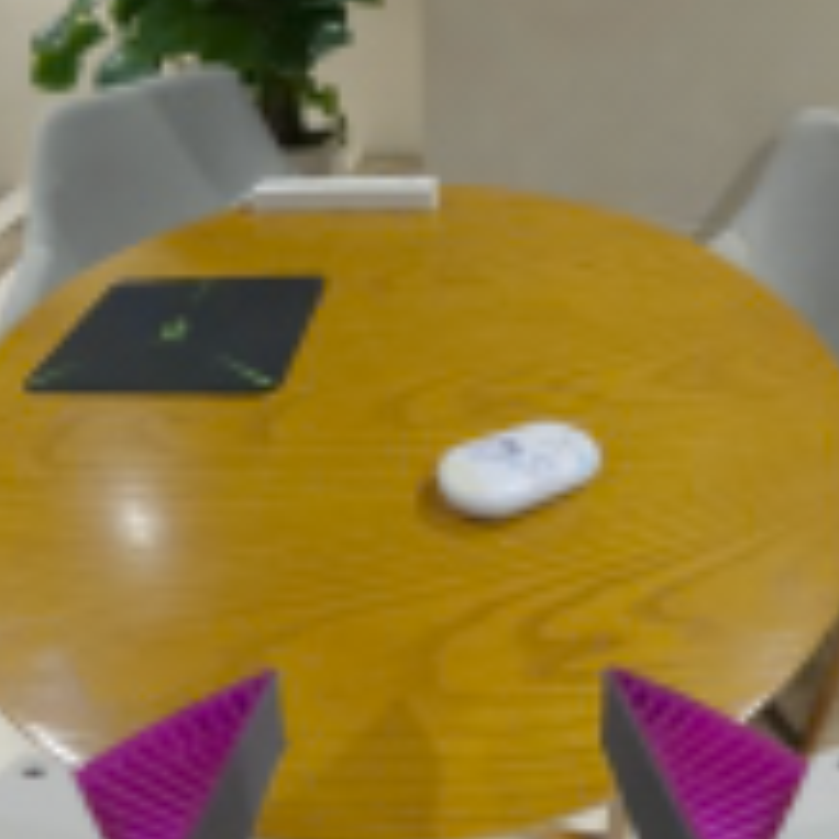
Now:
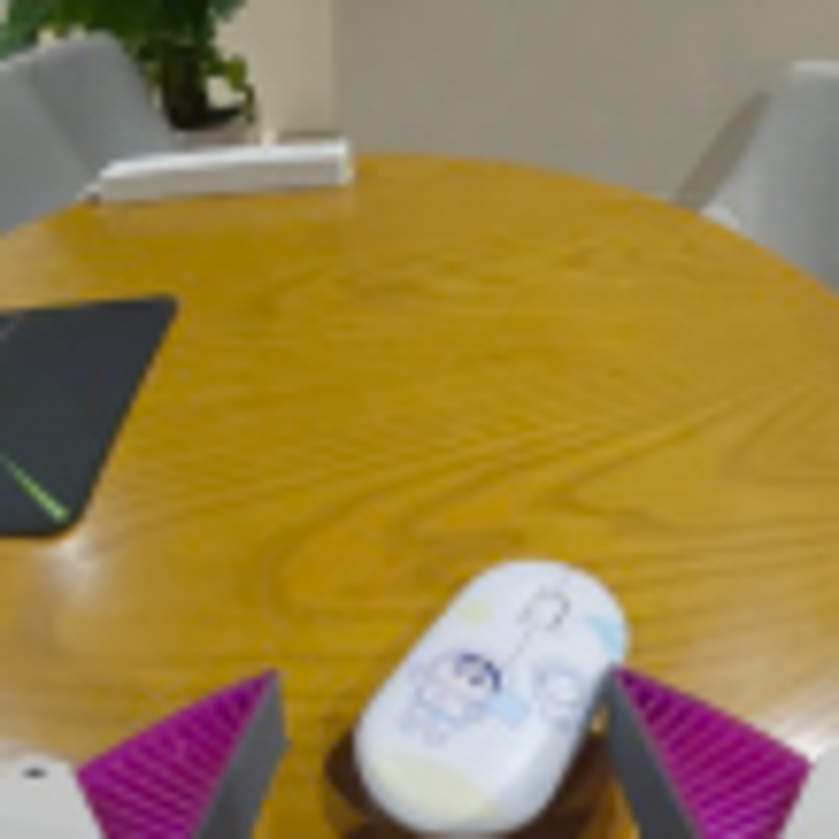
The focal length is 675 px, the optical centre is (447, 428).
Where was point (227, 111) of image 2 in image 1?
[319, 134]
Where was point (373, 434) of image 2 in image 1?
[451, 353]
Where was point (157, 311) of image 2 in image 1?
[314, 283]
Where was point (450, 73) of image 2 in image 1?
[515, 119]
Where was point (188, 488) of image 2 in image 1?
[345, 374]
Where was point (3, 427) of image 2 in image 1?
[215, 343]
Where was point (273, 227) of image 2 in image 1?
[384, 236]
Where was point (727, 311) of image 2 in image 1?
[684, 300]
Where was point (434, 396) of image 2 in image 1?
[488, 336]
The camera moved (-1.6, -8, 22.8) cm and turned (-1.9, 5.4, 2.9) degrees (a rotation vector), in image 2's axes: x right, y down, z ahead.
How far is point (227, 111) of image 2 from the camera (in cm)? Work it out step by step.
Match in image 1: (319, 134)
Lens distortion: too large to triangulate
Estimated depth ≈ 172.4 cm
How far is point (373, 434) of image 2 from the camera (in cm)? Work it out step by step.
Match in image 1: (451, 353)
Lens distortion: small
With the camera's turn undone = (451, 353) rotated by (1.9, -5.4, -2.9) degrees = (383, 331)
Shift in y = 331 − 434 = -103 px
Pixels from centre = 331 − 428 = -97 px
Depth = (focal length × move down − pixels from centre × move ahead) / shift = (675 × (-8) − (-97) × 22.8) / (-103) = (-5400 − (-2211.6)) / (-103) = -3188.4 / (-103) = 31.0 cm
